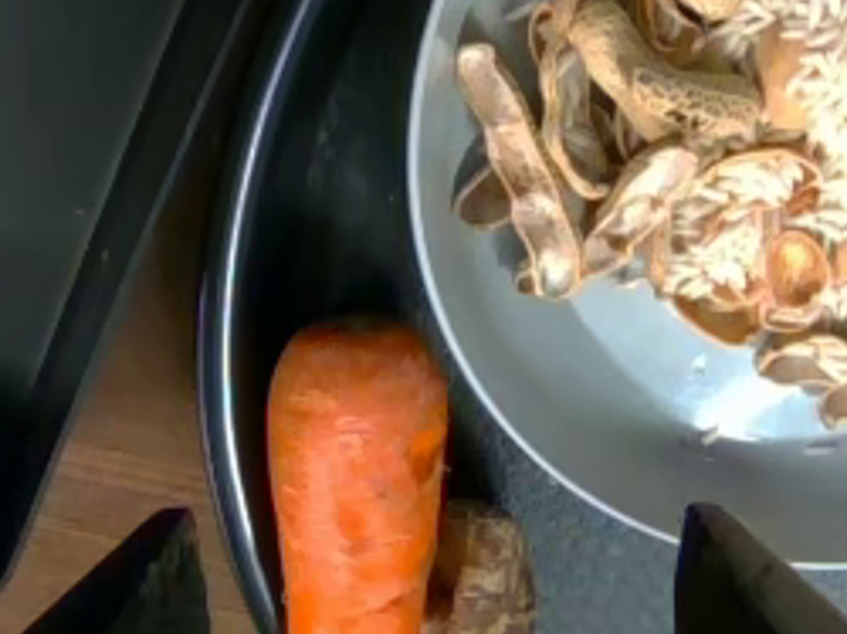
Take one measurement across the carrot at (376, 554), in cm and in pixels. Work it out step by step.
Real size: about 2.7 cm
Endpoints: (282, 554), (431, 554)
Size in pixels = 431 - 282 = 149 px
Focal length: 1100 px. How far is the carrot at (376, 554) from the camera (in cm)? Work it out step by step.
Distance from the camera = focal length * real size / size in pixels = 1100 * 2.7 / 149 = 19.9 cm
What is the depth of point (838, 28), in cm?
18.4
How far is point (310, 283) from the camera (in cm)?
21.0
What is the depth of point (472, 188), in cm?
20.0
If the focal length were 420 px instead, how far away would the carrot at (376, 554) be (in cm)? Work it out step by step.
Distance from the camera = focal length * real size / size in pixels = 420 * 2.7 / 149 = 7.6 cm
